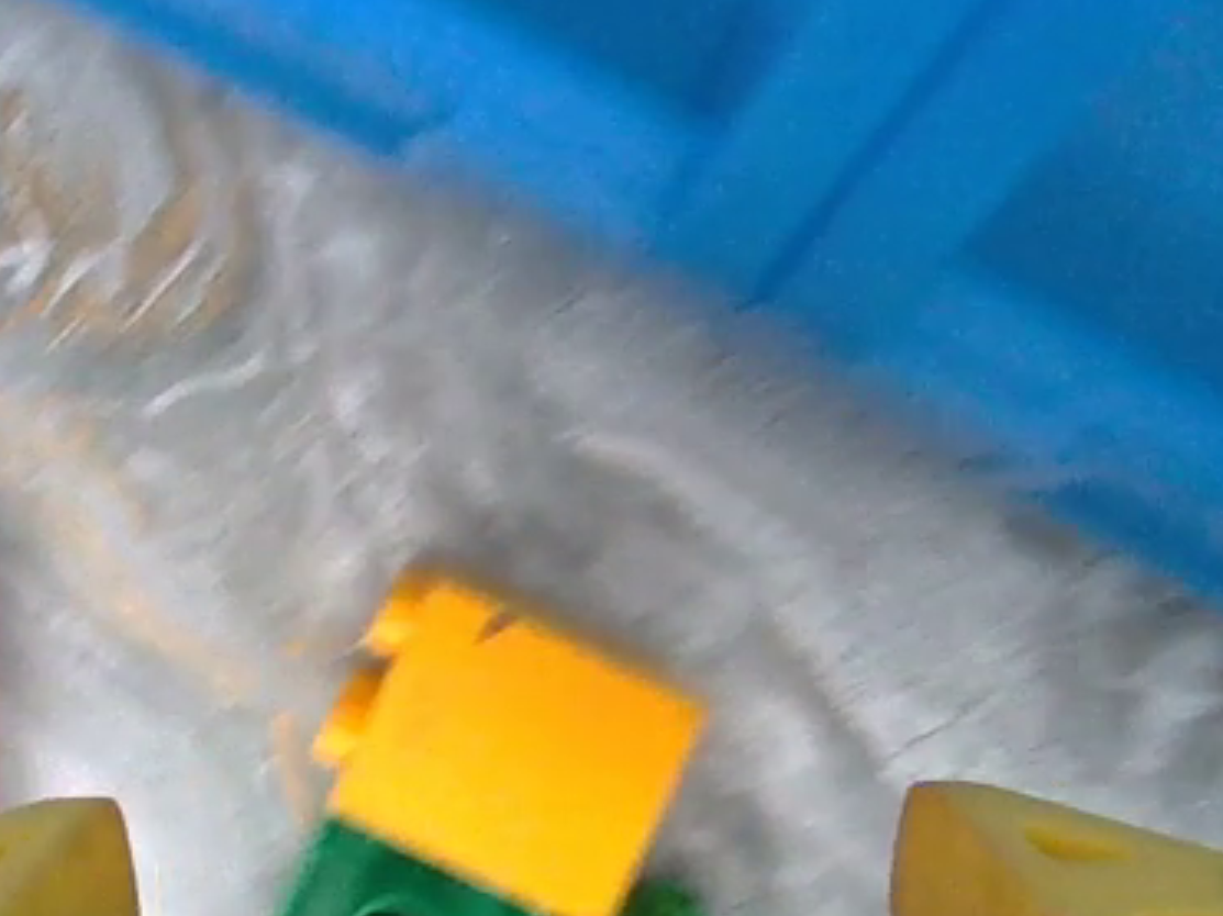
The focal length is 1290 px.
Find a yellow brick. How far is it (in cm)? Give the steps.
Position in the image: (515, 756)
Edge pixels: (355, 678), (658, 823)
Apparent span = √((658 − 355)² + (823 − 678)²) = 336 px
Physical span ≈ 4.4 cm
Distance from the camera = focal length × physical span / apparent span = 1290 × 4.4 / 336 = 16.9 cm
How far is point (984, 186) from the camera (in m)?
0.119
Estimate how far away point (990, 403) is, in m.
0.141
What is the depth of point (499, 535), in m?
0.194
